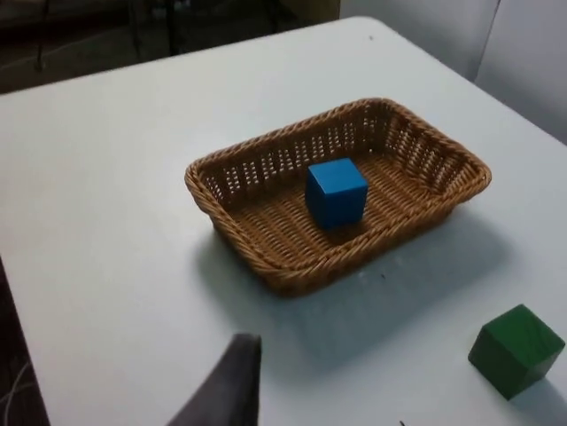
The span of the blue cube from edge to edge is 7.3 cm.
